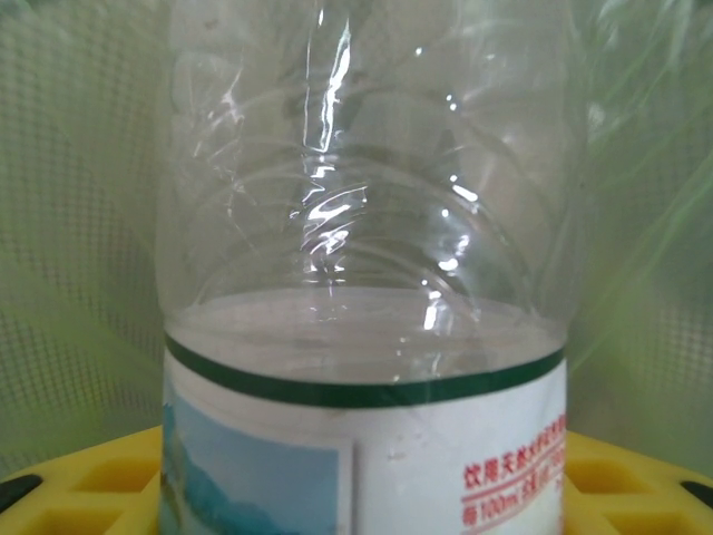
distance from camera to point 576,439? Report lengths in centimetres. 7.6 centimetres
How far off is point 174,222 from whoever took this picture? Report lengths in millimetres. 105 millimetres
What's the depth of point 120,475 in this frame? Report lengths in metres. 0.071 metres
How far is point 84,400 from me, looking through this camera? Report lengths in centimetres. 16.5 centimetres
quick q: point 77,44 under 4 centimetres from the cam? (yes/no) no
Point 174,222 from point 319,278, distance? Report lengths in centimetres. 3.8 centimetres
